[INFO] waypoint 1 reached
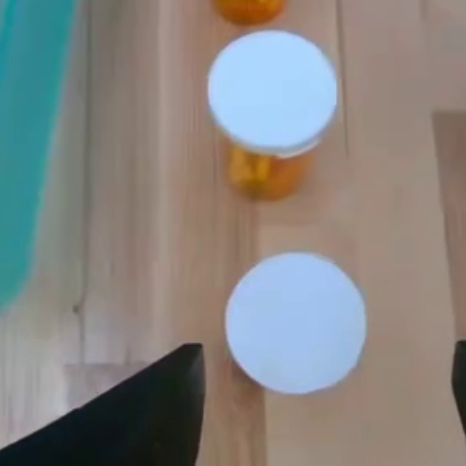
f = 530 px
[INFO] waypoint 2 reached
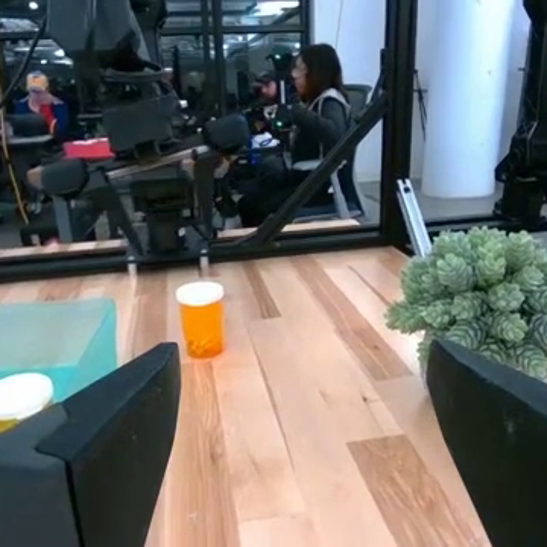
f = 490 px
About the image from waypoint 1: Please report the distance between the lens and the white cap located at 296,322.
6.7 in.

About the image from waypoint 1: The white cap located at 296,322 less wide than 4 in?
Yes.

